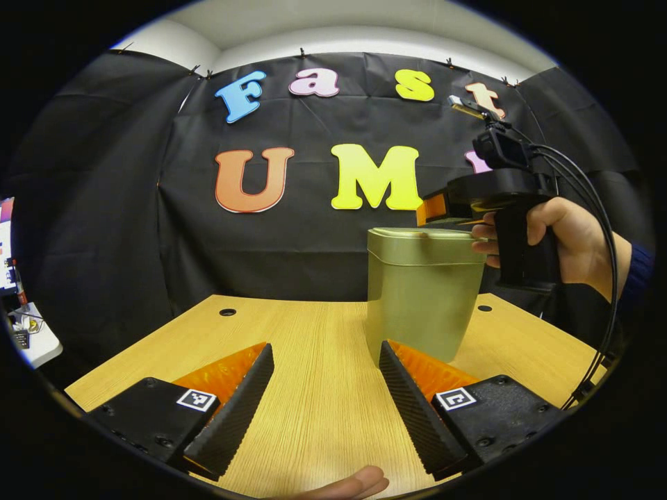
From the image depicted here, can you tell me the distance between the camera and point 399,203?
0.733 metres

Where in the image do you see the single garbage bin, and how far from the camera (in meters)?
(420, 292), 0.298 meters

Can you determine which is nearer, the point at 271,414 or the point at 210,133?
the point at 271,414

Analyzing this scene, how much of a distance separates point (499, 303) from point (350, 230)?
610 millimetres

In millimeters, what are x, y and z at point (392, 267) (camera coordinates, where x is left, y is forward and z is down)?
(-82, 303, 28)

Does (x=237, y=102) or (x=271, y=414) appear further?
(x=237, y=102)

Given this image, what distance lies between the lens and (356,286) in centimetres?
73.3

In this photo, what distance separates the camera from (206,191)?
26.52 inches

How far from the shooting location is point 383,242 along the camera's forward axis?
12.24 inches

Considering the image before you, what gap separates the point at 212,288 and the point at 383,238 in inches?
26.63

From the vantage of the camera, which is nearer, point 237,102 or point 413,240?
point 413,240

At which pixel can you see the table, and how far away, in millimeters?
(306, 334), 476 millimeters

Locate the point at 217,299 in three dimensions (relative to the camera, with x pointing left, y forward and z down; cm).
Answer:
(38.2, 64.8, 18.5)

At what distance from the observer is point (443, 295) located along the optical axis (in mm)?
297

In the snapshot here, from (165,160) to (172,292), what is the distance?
60.6cm

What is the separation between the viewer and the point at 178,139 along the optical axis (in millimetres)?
637

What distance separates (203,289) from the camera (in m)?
0.707

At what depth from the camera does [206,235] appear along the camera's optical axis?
26.67 inches

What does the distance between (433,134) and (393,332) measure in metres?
0.840
